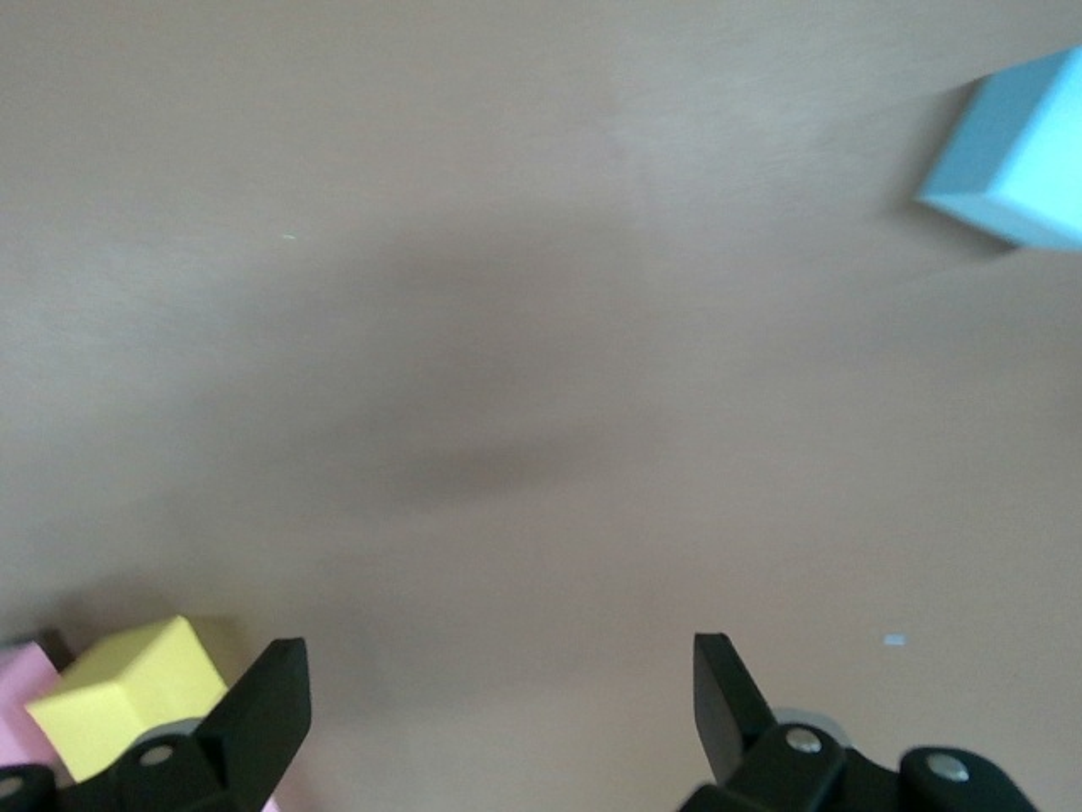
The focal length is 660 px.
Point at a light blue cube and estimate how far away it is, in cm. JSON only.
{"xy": [1005, 176], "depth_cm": 25.6}
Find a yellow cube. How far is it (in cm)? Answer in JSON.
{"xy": [144, 677], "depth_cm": 37.0}
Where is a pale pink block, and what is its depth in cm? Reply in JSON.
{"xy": [27, 675], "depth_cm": 41.1}
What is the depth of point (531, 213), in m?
0.33
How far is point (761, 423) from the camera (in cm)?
35.2
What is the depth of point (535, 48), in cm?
30.3
